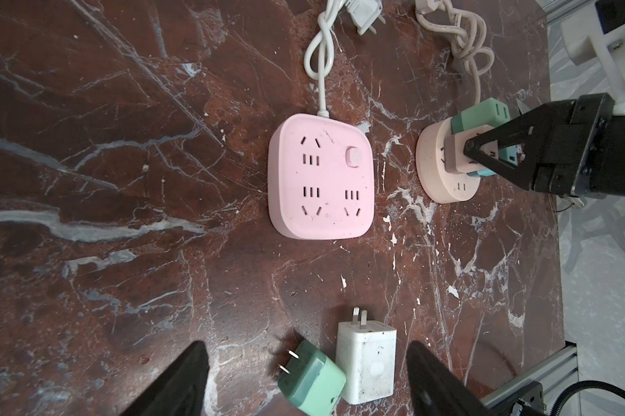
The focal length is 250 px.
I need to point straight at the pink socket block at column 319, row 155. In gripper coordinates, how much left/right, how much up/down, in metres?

0.011 m to the right, 0.039 m up

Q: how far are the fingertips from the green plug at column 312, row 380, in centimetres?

Approx. 12.5 cm

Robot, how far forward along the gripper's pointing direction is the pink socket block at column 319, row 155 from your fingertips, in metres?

Approx. 0.145 m

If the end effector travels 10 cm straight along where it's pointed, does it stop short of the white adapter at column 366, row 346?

No

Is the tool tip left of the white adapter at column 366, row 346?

Yes

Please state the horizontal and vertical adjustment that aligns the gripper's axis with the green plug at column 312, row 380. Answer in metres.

0.004 m to the right, 0.110 m down

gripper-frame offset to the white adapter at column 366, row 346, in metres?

0.052 m to the right, 0.107 m down, 0.086 m forward

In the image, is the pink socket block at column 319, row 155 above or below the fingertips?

Above

